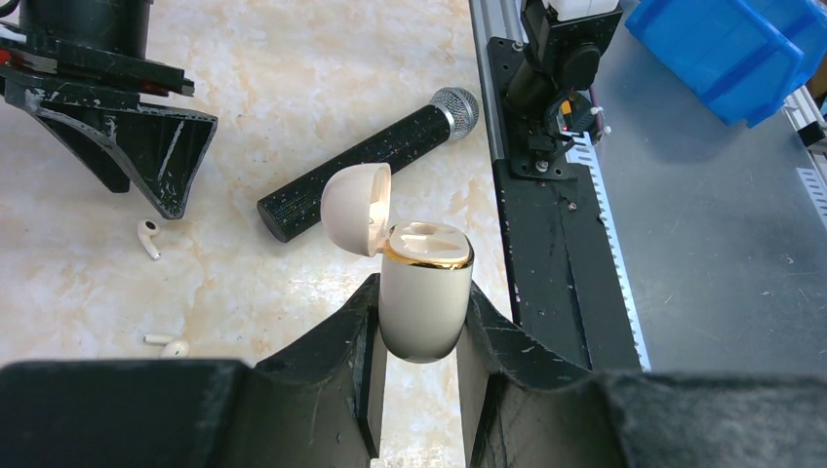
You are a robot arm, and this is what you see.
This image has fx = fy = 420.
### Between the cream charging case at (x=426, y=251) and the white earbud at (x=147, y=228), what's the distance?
about 300 mm

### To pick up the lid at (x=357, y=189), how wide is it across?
about 20 mm

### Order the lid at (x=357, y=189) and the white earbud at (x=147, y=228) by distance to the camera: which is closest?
the lid

